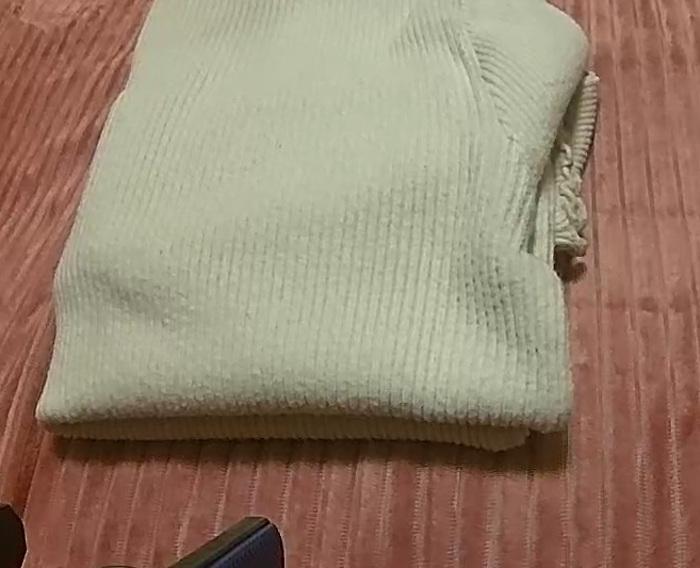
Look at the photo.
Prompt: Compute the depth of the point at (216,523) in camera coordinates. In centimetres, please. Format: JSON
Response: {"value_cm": 27.5}

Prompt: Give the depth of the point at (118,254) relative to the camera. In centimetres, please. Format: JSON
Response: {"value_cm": 29.5}

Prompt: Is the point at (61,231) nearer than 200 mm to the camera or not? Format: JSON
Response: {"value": false}

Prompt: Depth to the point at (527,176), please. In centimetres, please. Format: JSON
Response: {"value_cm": 28.2}

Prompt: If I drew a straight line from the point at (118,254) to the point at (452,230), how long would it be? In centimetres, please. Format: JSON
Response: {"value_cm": 12.6}

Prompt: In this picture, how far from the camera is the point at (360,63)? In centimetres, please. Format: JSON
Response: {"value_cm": 34.5}

